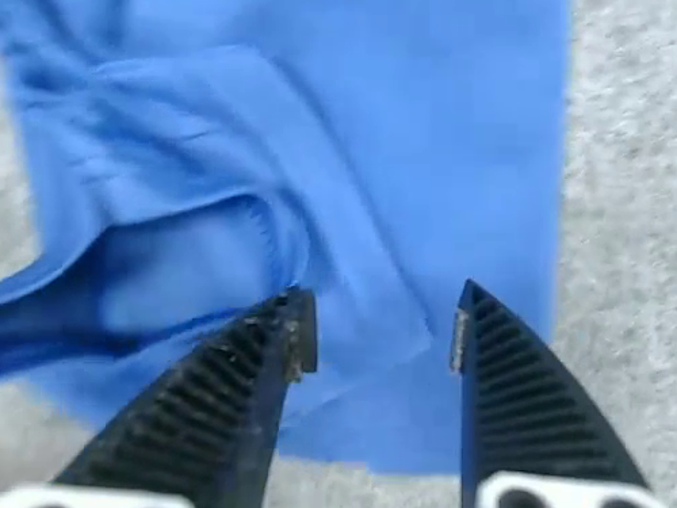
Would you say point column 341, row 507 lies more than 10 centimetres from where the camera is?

yes

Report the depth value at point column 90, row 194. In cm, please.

17.0

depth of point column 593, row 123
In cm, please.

18.3

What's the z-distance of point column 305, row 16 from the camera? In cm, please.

16.2

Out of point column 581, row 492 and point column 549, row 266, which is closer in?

point column 581, row 492

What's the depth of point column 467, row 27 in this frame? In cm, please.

16.5

